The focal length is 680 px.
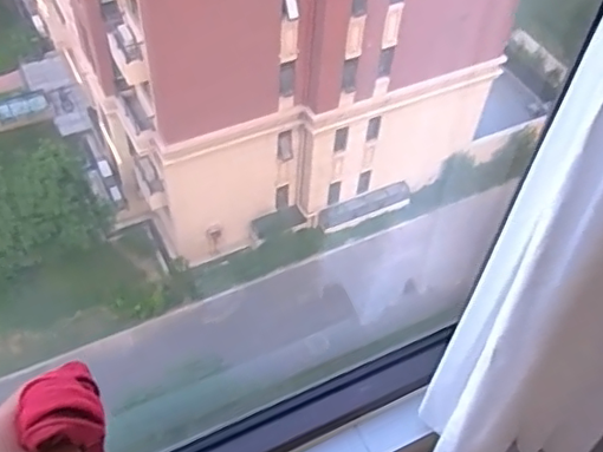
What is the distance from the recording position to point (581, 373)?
1307 millimetres

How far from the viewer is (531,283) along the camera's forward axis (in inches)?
35.71

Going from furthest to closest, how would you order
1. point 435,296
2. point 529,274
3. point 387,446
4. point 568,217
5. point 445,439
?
point 435,296 > point 387,446 > point 445,439 > point 529,274 > point 568,217

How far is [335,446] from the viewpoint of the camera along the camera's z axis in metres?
1.439

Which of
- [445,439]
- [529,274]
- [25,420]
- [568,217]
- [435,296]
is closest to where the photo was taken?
[25,420]

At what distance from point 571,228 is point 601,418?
2.330 feet

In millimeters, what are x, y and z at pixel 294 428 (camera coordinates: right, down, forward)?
(-14, 429, 1424)

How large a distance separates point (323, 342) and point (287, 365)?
4.00 inches

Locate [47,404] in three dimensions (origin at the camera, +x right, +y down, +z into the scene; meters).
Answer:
(-0.179, 0.126, 0.473)

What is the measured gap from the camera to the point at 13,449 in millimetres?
478

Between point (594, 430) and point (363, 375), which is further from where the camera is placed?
point (363, 375)

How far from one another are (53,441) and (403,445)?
3.524ft

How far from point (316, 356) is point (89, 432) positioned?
1158 mm

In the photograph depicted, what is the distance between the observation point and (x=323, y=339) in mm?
1649

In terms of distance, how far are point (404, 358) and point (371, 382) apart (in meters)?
0.098

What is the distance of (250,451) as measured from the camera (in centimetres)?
138.2

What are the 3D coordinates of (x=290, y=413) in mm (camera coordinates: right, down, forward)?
(-24, 401, 1439)

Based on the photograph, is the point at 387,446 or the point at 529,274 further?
the point at 387,446

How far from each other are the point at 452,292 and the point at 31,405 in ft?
4.043

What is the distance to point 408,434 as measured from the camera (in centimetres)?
145.4

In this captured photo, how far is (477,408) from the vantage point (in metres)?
1.148

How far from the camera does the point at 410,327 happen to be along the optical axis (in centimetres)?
158.1

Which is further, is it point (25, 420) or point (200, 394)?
point (200, 394)
